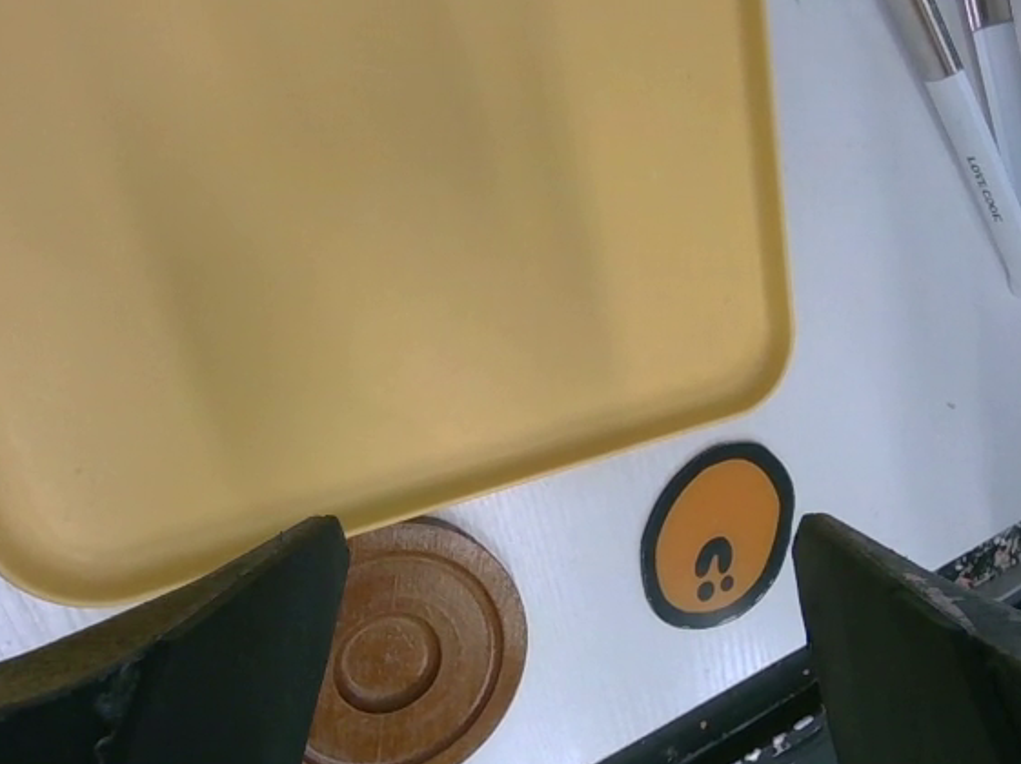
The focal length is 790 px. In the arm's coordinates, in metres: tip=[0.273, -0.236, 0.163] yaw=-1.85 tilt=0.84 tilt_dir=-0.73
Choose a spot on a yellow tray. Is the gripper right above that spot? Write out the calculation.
Yellow tray: pixel (326, 253)
Where the gripper would land: (386, 427)
Gap right in the image: about -0.020 m
Gap up in the image: about 0.061 m
Image right, in the arm's axes = (cos(yaw), sin(yaw)) = (cos(-1.85), sin(-1.85)) = (-0.276, -0.961)
Image up, in the arm's axes = (-sin(yaw), cos(yaw)) = (0.961, -0.276)
Move = gap right * image right + gap up * image up = -0.020 * (-0.276, -0.961) + 0.061 * (0.961, -0.276) = (0.064, 0.002) m
Goal = tip + move = (0.273, -0.236) + (0.064, 0.002) = (0.337, -0.234) m
Length of the move = sqrt(0.064^2 + 0.002^2) = 0.064 m
Lined up (within 0.02 m)? 0.064 >= 0.02, so no
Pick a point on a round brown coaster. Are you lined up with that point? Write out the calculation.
Round brown coaster: pixel (428, 646)
Where the gripper would land: (386, 427)
Gap right in the image: about 0.012 m
Gap up in the image: about -0.087 m
Image right, in the arm's axes = (cos(yaw), sin(yaw)) = (cos(-1.85), sin(-1.85)) = (-0.276, -0.961)
Image up, in the arm's axes = (-sin(yaw), cos(yaw)) = (0.961, -0.276)
Move = gap right * image right + gap up * image up = 0.012 * (-0.276, -0.961) + (-0.087) * (0.961, -0.276) = (-0.087, 0.012) m
Goal = tip + move = (0.273, -0.236) + (-0.087, 0.012) = (0.186, -0.224) m
Length of the move = sqrt((-0.087)^2 + 0.012^2) = 0.088 m
Lined up (within 0.02 m)? 0.088 >= 0.02, so no
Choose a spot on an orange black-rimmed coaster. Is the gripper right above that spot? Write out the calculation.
Orange black-rimmed coaster: pixel (717, 526)
Where the gripper would land: (386, 427)
Gap right in the image: about 0.151 m
Gap up in the image: about -0.058 m
Image right, in the arm's axes = (cos(yaw), sin(yaw)) = (cos(-1.85), sin(-1.85)) = (-0.276, -0.961)
Image up, in the arm's axes = (-sin(yaw), cos(yaw)) = (0.961, -0.276)
Move = gap right * image right + gap up * image up = 0.151 * (-0.276, -0.961) + (-0.058) * (0.961, -0.276) = (-0.097, -0.129) m
Goal = tip + move = (0.273, -0.236) + (-0.097, -0.129) = (0.176, -0.365) m
Length of the move = sqrt((-0.097)^2 + (-0.129)^2) = 0.161 m
Lined up (within 0.02 m)? 0.161 >= 0.02, so no
